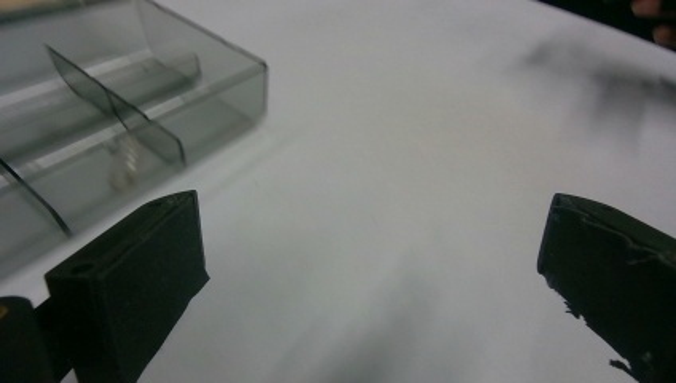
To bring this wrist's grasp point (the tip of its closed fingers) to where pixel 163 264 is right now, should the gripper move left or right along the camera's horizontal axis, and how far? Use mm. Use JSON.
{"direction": "left", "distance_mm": 46}

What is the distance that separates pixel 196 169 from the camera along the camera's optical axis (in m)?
0.192

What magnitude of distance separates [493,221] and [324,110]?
0.133m

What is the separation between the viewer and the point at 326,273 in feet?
0.536

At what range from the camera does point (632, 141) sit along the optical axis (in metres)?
0.290

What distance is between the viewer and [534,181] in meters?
0.233

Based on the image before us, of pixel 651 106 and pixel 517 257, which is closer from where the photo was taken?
pixel 517 257

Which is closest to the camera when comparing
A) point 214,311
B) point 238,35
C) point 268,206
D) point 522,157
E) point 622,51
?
point 214,311

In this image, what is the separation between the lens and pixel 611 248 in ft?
0.220

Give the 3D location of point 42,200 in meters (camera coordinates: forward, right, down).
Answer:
(0.126, -0.109, 0.003)

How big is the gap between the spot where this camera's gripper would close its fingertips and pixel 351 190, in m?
0.088

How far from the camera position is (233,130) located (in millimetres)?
204

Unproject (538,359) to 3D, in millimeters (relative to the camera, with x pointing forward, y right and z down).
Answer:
(152, 89, 74)

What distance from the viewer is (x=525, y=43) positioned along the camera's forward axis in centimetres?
39.4

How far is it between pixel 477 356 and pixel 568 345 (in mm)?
48

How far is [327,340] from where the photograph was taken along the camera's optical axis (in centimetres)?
14.3

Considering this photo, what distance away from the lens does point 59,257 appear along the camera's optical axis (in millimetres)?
148

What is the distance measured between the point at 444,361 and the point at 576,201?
9.7cm

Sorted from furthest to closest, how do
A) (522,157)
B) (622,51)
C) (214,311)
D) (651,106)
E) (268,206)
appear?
(622,51)
(651,106)
(522,157)
(268,206)
(214,311)

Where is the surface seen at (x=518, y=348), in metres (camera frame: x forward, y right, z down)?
(0.154, 0.081, 0.070)

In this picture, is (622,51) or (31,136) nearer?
(31,136)

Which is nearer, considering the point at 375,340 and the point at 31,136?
the point at 375,340

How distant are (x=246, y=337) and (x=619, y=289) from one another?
0.123m

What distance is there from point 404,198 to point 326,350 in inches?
3.84

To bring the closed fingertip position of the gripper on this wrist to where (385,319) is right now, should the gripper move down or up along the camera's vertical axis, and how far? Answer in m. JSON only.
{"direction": "down", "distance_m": 0.049}

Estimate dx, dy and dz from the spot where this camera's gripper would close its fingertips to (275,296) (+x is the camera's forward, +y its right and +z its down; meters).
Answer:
(0.039, -0.037, 0.038)

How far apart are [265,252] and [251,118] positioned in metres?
0.090
